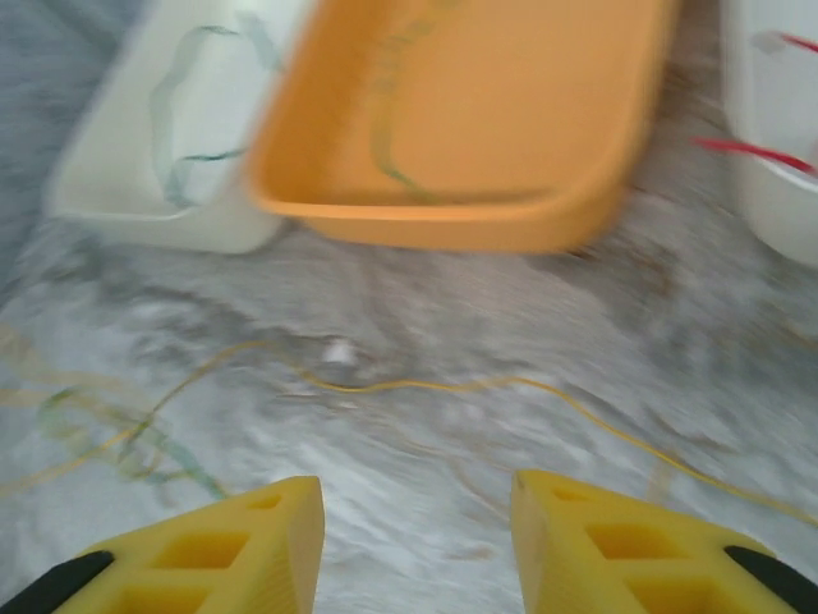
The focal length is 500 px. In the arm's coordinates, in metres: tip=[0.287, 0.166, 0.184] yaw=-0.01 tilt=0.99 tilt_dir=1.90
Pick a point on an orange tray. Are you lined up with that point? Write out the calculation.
Orange tray: pixel (436, 124)
Going straight down, the gripper lands at: (584, 530)
Error right in the picture ≈ -0.059 m
Error up in the picture ≈ 0.275 m
Picture right, in the arm's axes = (cos(yaw), sin(yaw)) = (cos(-0.01), sin(-0.01)) = (1.000, -0.010)
Picture up, in the arm's axes = (-sin(yaw), cos(yaw)) = (0.010, 1.000)
Move = error right · picture right + error up · picture up = -0.059 · (1.000, -0.010) + 0.275 · (0.010, 1.000) = (-0.056, 0.276) m
Target = tip + move = (0.287, 0.166) + (-0.056, 0.276) = (0.231, 0.442) m
Distance to move = √((-0.056)² + 0.276²) = 0.282 m
Lined up (within 0.02 m)? 0.282 ≥ 0.02, so no
